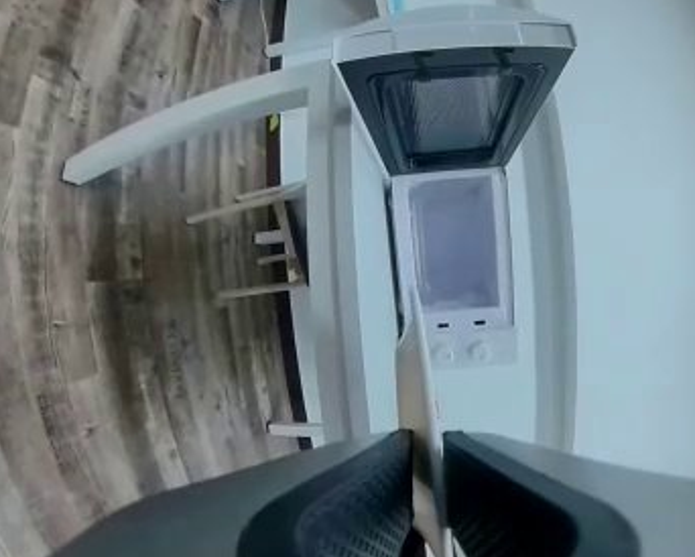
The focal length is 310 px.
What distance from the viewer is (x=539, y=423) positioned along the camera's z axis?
1.27 m

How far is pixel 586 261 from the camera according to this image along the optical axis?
3.576 ft

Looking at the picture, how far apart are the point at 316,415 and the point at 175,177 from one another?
1225 millimetres

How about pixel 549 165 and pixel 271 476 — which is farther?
pixel 549 165

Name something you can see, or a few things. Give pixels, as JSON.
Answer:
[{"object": "plate", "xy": [415, 423]}]

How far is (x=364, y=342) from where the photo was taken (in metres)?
0.36

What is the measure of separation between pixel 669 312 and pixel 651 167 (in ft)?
2.38

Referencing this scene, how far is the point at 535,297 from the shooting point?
4.170 feet

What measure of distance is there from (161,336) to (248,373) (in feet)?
1.50

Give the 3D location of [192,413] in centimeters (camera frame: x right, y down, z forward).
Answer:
(-53.0, 43.9, 95.8)

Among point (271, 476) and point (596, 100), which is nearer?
point (271, 476)

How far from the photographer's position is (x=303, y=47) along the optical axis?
1.54 meters

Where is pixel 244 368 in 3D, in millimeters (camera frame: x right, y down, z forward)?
(-436, 372, 1264)

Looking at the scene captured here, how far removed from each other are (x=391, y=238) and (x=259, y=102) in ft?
1.18

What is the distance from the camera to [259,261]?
1.44m

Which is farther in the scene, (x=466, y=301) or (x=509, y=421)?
(x=509, y=421)

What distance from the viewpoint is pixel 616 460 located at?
105.2cm

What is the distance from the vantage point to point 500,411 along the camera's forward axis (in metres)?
1.33
